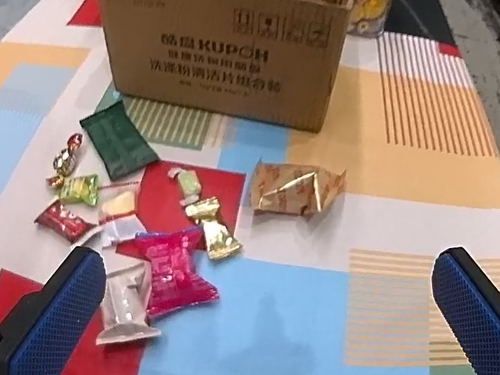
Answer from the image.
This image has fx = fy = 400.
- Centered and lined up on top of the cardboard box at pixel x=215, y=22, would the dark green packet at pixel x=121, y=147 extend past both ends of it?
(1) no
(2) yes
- 1
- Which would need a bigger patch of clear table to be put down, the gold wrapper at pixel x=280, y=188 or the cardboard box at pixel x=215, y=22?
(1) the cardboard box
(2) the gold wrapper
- 1
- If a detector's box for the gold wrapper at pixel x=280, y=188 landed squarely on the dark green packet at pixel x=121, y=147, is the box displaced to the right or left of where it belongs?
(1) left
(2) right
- 1
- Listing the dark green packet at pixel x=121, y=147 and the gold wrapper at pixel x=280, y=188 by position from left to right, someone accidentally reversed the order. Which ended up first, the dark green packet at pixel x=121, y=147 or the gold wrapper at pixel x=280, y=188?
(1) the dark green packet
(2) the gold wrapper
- 2
